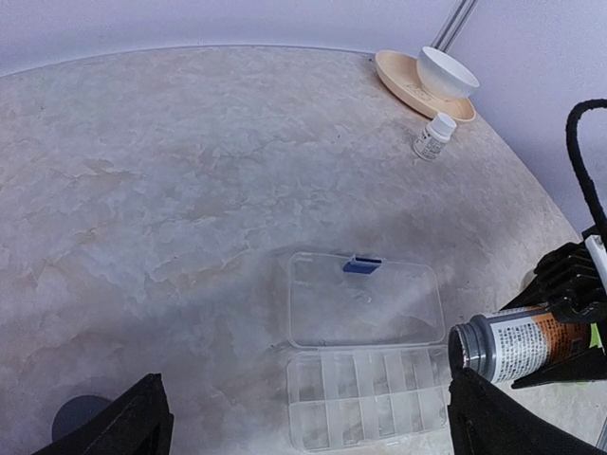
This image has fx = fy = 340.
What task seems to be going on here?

Filling a compartment box from a bottle

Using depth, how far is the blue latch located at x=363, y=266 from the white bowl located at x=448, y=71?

39.2cm

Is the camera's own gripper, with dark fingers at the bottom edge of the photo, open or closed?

The gripper is open.

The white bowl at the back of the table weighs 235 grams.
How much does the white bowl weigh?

The white bowl weighs 235 grams.

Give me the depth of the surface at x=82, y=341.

16.8cm

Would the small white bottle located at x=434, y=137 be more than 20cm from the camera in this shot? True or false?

True

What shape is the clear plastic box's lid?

It is a rectangle with rounded corners.

